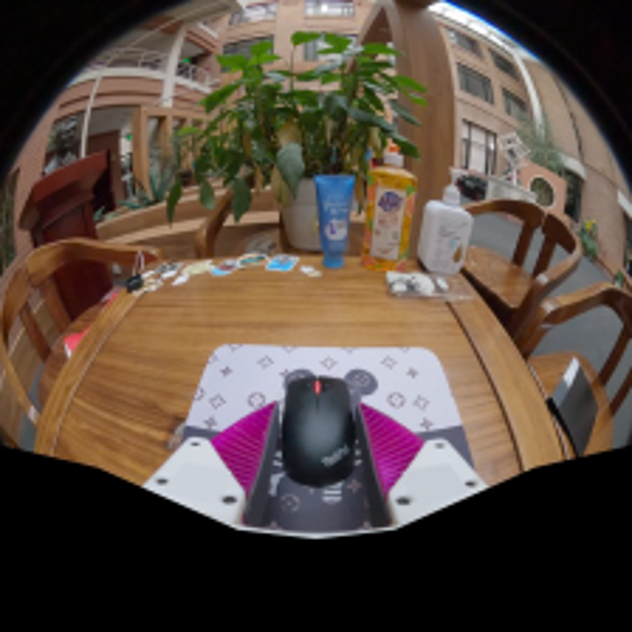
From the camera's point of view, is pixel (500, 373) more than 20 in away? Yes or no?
no
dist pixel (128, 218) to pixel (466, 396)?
Around 106.9 in.
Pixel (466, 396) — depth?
That's 8.5 in.
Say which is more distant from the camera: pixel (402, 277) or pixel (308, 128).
Pixel (308, 128), by depth.
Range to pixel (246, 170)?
It's roughly 32.1 in from the lens.
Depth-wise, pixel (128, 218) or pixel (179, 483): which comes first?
Closer: pixel (179, 483)
